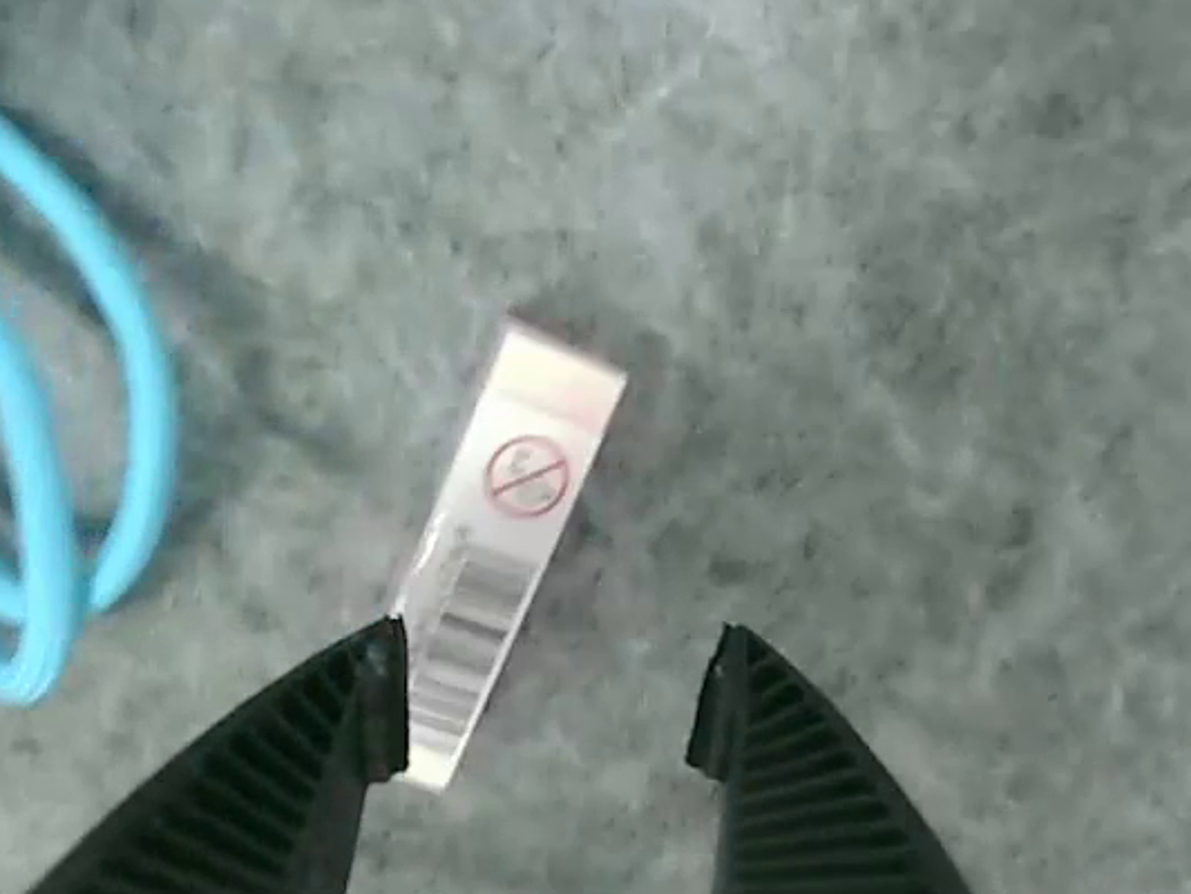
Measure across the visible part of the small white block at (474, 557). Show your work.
Physical span ~ 1.9 cm
Endpoints: (422, 536), (538, 584)
Span in the image = sqrt((538 - 422)**2 + (584 - 536)**2) = 126 px
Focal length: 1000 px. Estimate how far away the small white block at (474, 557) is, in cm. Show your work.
Distance from the camera = focal length * physical span / span in the image = 1000 * 1.9 / 126 = 15.1 cm
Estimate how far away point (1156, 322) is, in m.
0.145
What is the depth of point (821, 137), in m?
0.139
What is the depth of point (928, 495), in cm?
15.1
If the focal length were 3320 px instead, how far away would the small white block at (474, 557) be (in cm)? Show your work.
Distance from the camera = focal length * physical span / span in the image = 3320 * 1.9 / 126 = 50.1 cm
